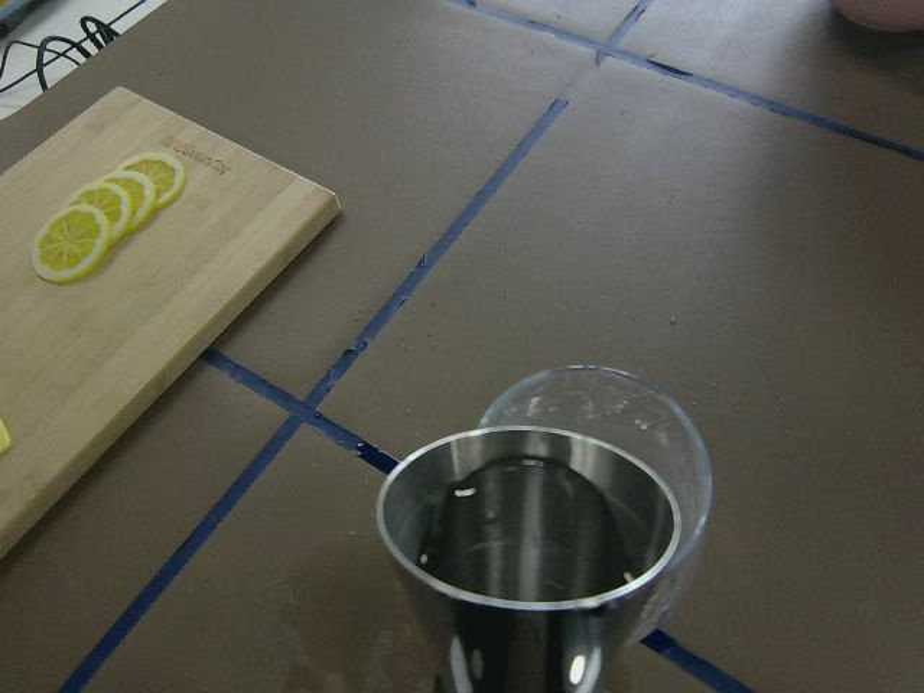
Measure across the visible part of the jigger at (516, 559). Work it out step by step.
Physical span ≈ 8.2 cm
Endpoints: (394, 559), (670, 559)
Span in the image = 670 − 394 = 276 px
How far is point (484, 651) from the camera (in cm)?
19.2
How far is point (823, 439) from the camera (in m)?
0.378
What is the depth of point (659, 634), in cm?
33.3
